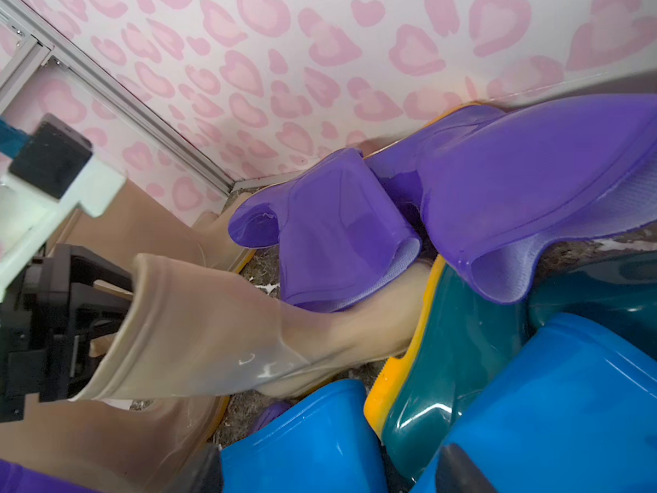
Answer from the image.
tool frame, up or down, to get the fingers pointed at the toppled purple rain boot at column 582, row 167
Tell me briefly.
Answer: You'd move up.
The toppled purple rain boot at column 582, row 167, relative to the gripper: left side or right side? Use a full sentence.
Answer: Relative to the end effector, the toppled purple rain boot at column 582, row 167 falls on the right.
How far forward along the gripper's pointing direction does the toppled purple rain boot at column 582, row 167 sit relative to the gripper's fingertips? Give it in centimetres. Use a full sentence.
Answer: Moving straight along its axis, the tool tip reaches the level of the toppled purple rain boot at column 582, row 167 after 15.7 cm.
